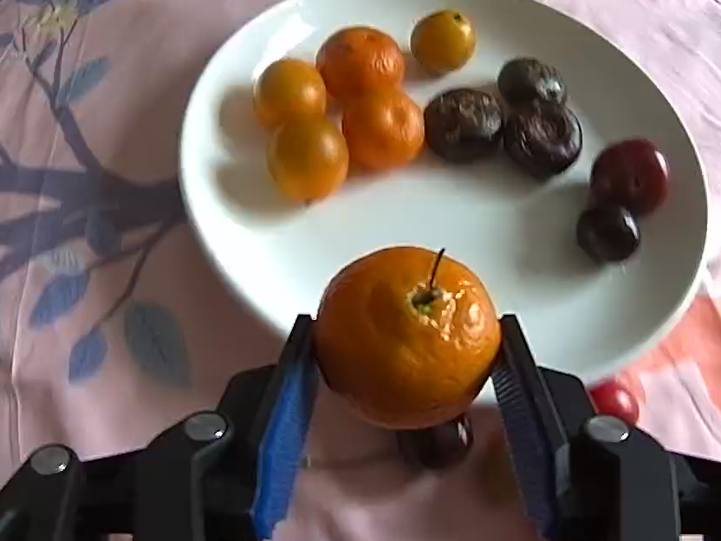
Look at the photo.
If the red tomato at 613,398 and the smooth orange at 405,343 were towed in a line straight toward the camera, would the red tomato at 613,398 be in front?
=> no
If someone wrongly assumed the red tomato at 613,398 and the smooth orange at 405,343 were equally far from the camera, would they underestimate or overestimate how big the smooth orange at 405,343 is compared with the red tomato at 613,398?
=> overestimate
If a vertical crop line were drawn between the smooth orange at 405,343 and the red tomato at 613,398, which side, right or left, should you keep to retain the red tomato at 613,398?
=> right
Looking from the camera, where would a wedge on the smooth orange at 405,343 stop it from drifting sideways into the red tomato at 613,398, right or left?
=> right
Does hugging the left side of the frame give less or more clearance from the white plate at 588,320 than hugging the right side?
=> more
